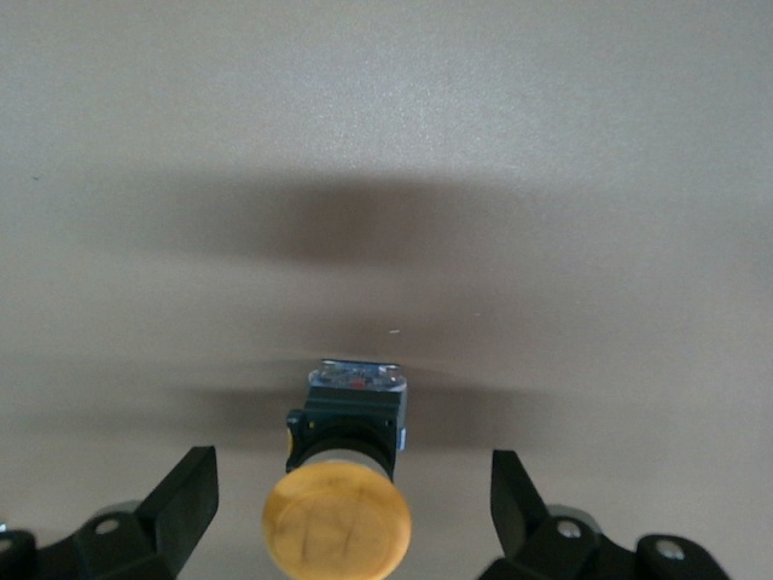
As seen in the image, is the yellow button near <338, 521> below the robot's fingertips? Yes.
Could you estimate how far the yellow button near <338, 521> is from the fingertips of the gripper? Roughly 47 millimetres.
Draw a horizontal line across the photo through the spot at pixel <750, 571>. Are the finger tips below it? No.
